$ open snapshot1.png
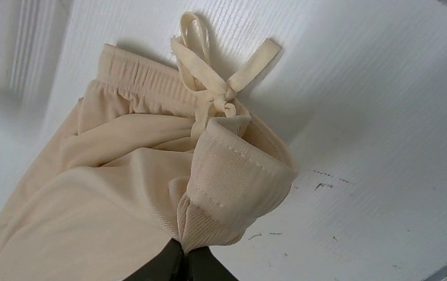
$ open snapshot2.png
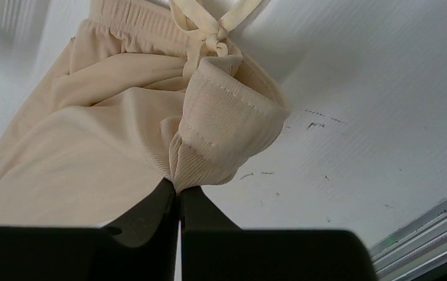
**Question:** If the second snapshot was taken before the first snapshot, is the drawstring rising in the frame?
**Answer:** no

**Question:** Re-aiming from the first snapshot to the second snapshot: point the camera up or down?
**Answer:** down

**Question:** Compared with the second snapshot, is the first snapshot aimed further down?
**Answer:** no

